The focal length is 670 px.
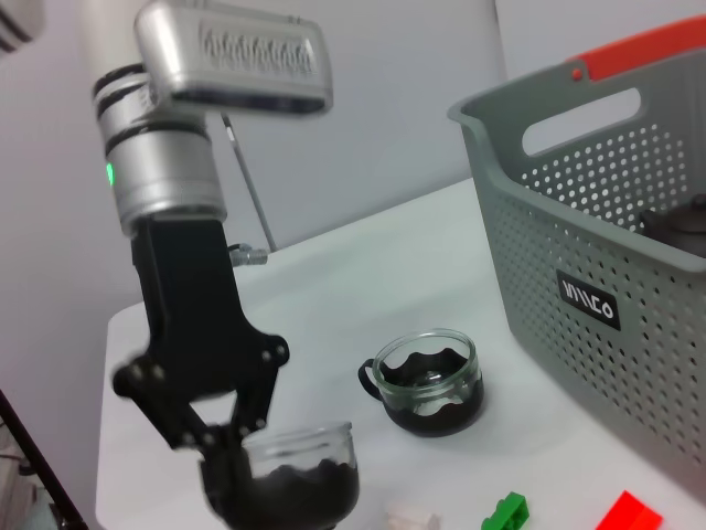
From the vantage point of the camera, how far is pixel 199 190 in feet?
1.15

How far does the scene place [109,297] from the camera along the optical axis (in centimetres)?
85.5

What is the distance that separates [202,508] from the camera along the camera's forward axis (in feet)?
1.55

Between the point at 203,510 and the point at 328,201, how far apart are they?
0.49m

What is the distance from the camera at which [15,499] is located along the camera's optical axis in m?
1.63

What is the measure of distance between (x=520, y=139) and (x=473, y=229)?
0.23m

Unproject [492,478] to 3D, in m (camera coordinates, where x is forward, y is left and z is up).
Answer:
(0.422, -0.083, -0.133)

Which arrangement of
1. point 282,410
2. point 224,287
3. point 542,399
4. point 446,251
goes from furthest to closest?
point 446,251
point 282,410
point 542,399
point 224,287

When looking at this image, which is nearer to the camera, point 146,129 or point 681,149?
point 146,129

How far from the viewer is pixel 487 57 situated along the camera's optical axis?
871 millimetres

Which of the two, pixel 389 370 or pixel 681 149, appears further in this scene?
pixel 681 149

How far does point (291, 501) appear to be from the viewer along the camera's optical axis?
0.30m

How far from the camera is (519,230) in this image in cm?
43.7

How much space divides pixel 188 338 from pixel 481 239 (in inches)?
18.22

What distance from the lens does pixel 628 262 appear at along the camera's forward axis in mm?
332

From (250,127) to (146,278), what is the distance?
51.5cm

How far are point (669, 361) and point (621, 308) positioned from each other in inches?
1.41

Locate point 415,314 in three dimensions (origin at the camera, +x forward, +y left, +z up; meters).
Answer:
(0.626, -0.051, -0.044)

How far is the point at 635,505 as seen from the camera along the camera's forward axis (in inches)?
13.80

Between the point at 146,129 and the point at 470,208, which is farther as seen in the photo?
the point at 470,208

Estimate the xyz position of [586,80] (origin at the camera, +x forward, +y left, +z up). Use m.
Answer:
(0.535, -0.179, 0.149)

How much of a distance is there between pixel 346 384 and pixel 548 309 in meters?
0.19

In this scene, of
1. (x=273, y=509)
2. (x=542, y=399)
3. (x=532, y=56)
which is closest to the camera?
(x=273, y=509)
